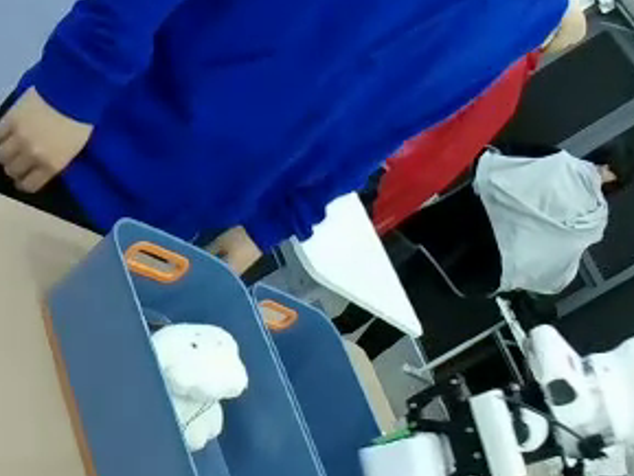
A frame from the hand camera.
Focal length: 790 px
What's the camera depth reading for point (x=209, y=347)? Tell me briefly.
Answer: Estimated at 66.8 cm.
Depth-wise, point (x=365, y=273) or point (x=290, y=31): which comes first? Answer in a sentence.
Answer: It looks like point (x=290, y=31) is nearer.
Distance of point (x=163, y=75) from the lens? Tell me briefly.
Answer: Looks like 80.9 cm.
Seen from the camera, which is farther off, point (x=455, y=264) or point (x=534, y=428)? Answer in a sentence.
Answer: The more distant is point (x=455, y=264).
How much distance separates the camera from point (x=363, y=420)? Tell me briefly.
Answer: 87.8 cm from the camera.
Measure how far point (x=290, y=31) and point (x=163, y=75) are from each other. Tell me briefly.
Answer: Best guess: 14.4 cm.
